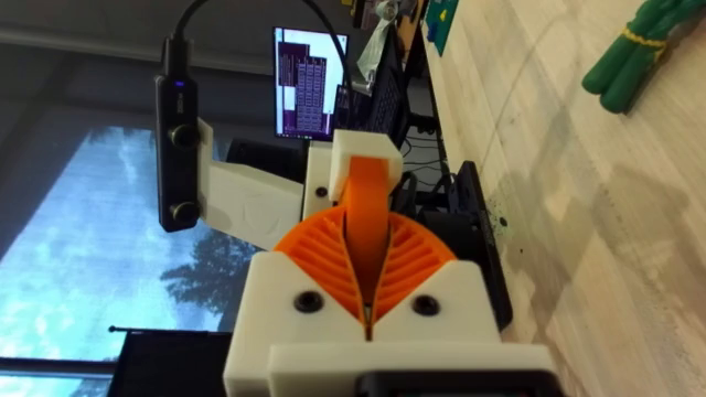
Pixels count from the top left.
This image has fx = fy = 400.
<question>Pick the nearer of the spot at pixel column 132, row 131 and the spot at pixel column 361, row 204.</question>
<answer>spot at pixel column 361, row 204</answer>
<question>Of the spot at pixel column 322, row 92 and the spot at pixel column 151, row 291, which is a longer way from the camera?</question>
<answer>spot at pixel column 151, row 291</answer>
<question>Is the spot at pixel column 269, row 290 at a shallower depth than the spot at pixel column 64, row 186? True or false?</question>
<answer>true</answer>
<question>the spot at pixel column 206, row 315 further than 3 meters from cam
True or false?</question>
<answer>false</answer>
